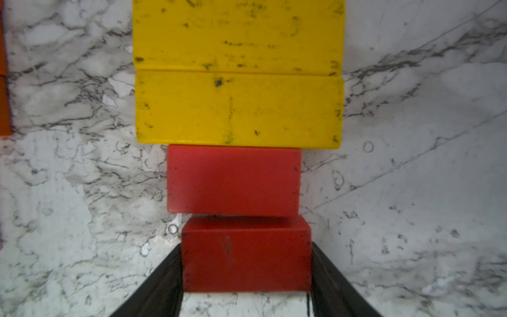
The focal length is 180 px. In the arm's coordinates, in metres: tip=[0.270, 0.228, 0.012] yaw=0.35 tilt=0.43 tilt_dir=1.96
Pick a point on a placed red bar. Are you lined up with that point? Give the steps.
Placed red bar: at (240, 253)
Where the gripper would land: (248, 255)
Gap right in the picture ≈ -0.003 m
Gap up in the picture ≈ 0.011 m
Picture right, in the arm's axes = (cos(yaw), sin(yaw)) = (cos(0.35), sin(0.35)) = (0.939, 0.343)
Picture up, in the arm's axes = (-sin(yaw), cos(yaw)) = (-0.343, 0.939)
Move = gap right × picture right + gap up × picture up = -0.003 × (0.939, 0.343) + 0.011 × (-0.343, 0.939) = (-0.007, 0.009) m
Goal = tip + move = (0.270, 0.228) + (-0.007, 0.009) = (0.263, 0.237) m
Length of the move = √((-0.007)² + 0.009²) = 0.011 m
Lined up (within 0.02 m)? 0.011 < 0.02, so yes
